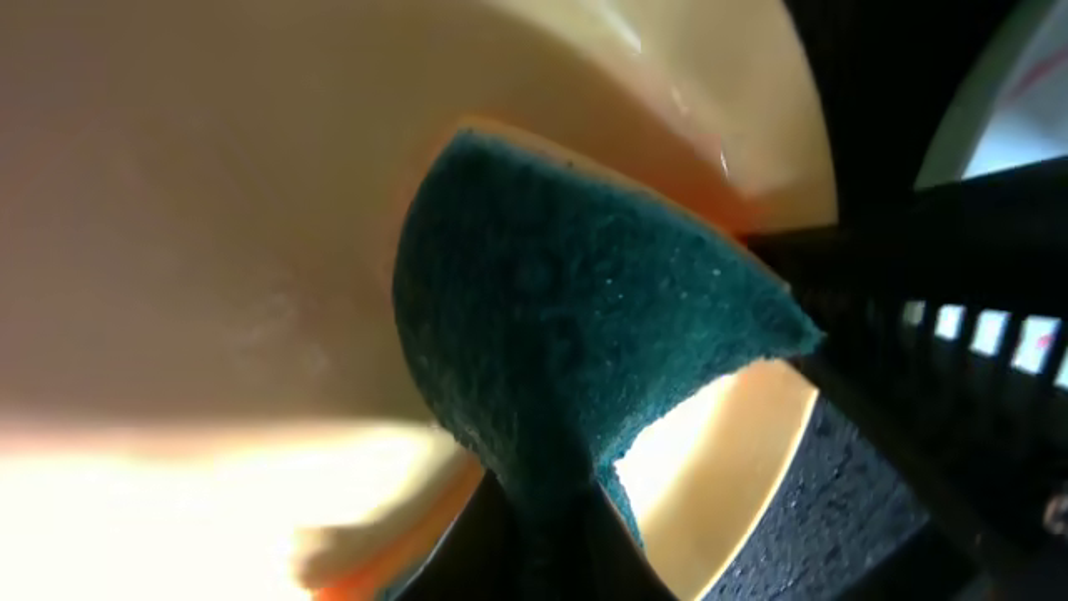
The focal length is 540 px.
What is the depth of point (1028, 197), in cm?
6.7
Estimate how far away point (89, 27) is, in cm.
6.4
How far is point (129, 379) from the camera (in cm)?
8.1
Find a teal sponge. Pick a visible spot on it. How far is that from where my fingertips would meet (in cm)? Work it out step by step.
Where the fingertips would meet: pixel (533, 493), depth ≈ 9.5 cm
Teal sponge: pixel (579, 303), depth ≈ 8.3 cm
Forward = object depth − fingertip depth = 8.3 − 9.5 = -1.2 cm
Right of the fingertips ≈ 0.7 cm
Down from the fingertips ≈ -3.3 cm
Total distance = √(forward² + right² + down²) = √((-1.2)² + 0.7² + (-3.3)²) = 3.6 cm
